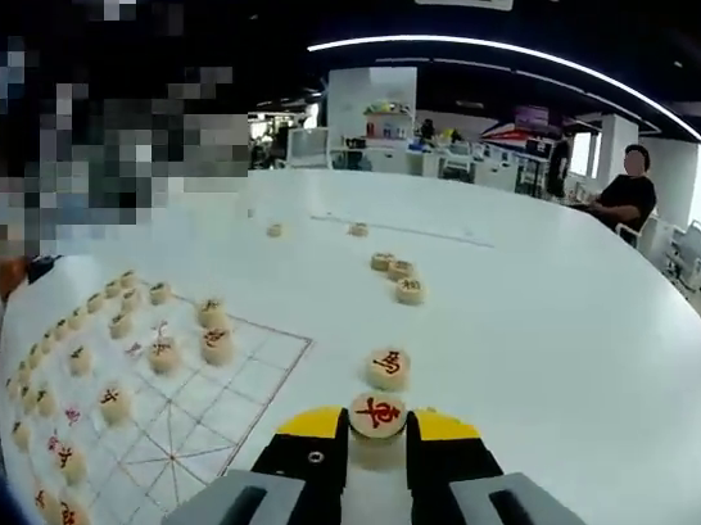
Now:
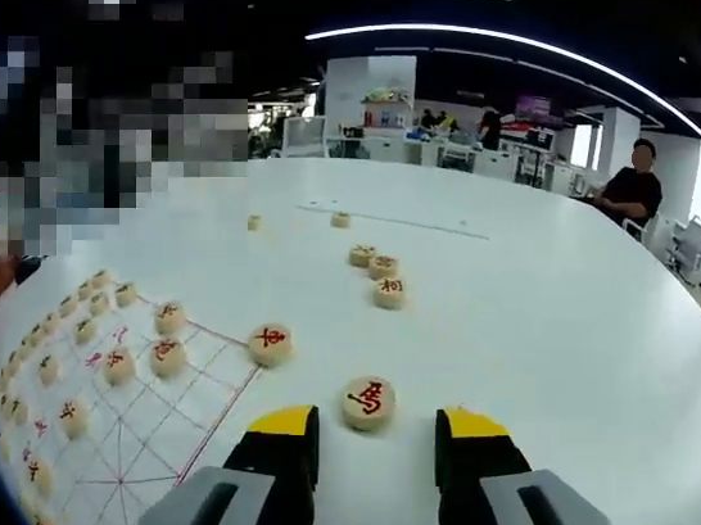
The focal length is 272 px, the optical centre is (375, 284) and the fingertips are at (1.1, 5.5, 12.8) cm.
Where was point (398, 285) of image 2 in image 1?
[417, 284]
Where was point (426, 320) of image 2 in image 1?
[442, 313]
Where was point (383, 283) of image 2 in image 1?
[403, 282]
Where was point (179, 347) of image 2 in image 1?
[228, 336]
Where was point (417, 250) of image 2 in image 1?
[431, 256]
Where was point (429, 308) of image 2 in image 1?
[444, 304]
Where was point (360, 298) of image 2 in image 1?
[383, 295]
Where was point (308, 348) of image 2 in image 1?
[345, 336]
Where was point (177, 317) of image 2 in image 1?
[220, 312]
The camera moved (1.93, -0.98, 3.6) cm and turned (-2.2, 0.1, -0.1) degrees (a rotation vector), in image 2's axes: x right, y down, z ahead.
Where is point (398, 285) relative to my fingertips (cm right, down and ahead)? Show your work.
Match in image 1: (417, 284)
Lens distortion: small
Corrected for the turn = (417, 284) rotated by (2.2, -0.1, 0.1) degrees = (417, 274)
Disparity in x = 417 - 398 = 19 px
Pixels from centre = 417 - 375 = 42 px
Depth = (focal length * move right - pixels from centre * move ahead) / disparity = (272 * 1.93 - 42 * 3.6) / 19 = (524.96 - 151.2) / 19 = 373.76 / 19 = 19.7 cm
Right of the camera = (x - centre x) * depth / focal length = (398 - 375) * 19.7 / 272 = 1.7 cm
Down from the camera = (y - centre y) * depth / focal length = (285 - 284) * 19.7 / 272 = 0.1 cm
Offset = (right, down, depth) - fingertips = (1.7, 0.1, 19.7) - (1.1, 5.5, 12.8) = (0.6, -5.4, 6.9) cm
Is that point where the fingertips would close? no
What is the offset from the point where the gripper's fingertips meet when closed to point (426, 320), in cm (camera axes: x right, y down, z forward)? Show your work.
Match in image 1: (442, 313)
Lens distortion: small
Corrected for the turn = (442, 313) rotated by (2.2, -0.1, 0.1) degrees = (441, 303)
Disparity in y = 303 - 320 = -17 px
Pixels from centre = 303 - 284 = 19 px
Depth = (focal length * move down - pixels from centre * move ahead) / disparity = (272 * (-0.98) - 19 * 3.6) / (-17) = (-266.56 - 68.4) / (-17) = -334.96 / (-17) = 19.7 cm
Right of the camera = (x - centre x) * depth / focal length = (426 - 375) * 19.7 / 272 = 3.7 cm
Down from the camera = (y - centre y) * depth / focal length = (320 - 284) * 19.7 / 272 = 2.6 cm
Offset = (right, down, depth) - fingertips = (3.7, 2.6, 19.7) - (1.1, 5.5, 12.8) = (2.6, -2.9, 6.9) cm
Is that point where the fingertips would close? no
